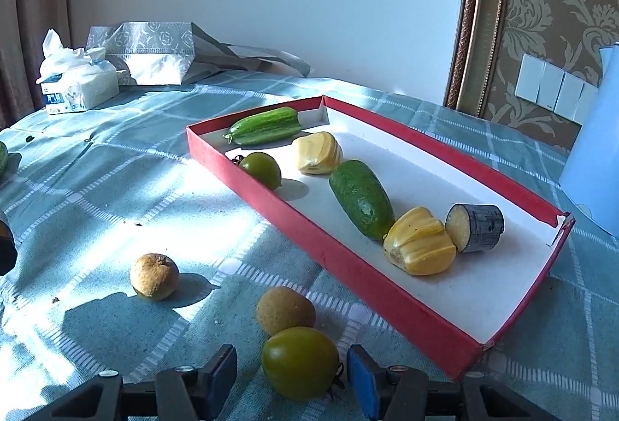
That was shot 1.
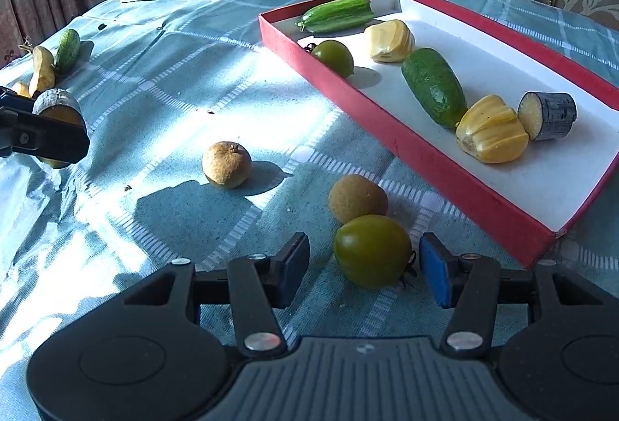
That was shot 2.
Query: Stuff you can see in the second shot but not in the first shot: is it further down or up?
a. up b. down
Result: b
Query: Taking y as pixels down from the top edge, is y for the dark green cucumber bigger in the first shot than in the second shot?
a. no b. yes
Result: b
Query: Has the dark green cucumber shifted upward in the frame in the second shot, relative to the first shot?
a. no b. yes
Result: b
